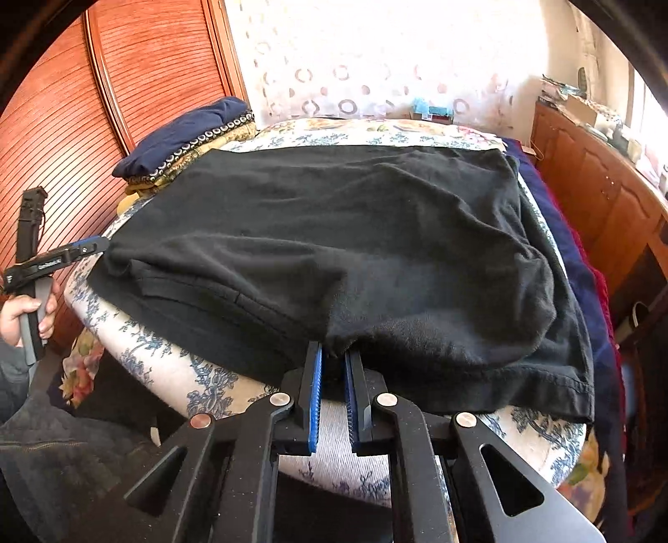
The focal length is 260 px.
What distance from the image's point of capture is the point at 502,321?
125mm

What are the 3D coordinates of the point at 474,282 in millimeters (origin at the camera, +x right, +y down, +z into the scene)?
(91, -3, 150)

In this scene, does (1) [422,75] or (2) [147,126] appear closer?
(2) [147,126]

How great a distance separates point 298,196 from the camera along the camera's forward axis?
0.244m

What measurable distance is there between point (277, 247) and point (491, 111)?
216.7cm

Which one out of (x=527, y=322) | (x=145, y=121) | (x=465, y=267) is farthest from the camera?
(x=145, y=121)

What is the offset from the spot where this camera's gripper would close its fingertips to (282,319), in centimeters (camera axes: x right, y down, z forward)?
(-2.9, -1.8, 2.4)

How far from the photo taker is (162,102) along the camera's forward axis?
2.449 feet

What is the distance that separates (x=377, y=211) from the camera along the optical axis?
20.6 centimetres

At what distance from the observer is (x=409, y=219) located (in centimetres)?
19.1

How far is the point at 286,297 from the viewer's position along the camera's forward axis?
0.162 m

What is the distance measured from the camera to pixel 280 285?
0.550ft

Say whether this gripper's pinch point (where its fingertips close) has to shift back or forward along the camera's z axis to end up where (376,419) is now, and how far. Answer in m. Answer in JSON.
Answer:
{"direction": "back", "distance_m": 0.059}

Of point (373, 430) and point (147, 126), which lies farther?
point (147, 126)

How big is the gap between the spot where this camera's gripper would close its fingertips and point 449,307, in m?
0.073

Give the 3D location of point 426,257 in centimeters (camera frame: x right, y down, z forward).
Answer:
(6.5, -2.0, 17.1)

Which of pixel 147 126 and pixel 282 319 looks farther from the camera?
pixel 147 126

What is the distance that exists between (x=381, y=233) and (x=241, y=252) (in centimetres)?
10.8

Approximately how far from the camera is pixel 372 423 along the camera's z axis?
6.9cm

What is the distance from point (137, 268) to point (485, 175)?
1.153 feet

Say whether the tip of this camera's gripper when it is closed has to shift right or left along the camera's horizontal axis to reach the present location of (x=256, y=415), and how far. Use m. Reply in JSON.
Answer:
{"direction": "left", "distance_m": 0.022}

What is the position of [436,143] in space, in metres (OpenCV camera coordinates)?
(0.508, -0.693, 1.071)

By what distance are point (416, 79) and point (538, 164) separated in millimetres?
1120

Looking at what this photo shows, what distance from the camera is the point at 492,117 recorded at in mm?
1425

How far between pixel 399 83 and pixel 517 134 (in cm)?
100.6

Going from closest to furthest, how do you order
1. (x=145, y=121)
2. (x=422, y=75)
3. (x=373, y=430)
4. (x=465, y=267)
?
1. (x=373, y=430)
2. (x=465, y=267)
3. (x=145, y=121)
4. (x=422, y=75)

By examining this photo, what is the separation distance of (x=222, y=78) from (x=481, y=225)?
60.13 inches
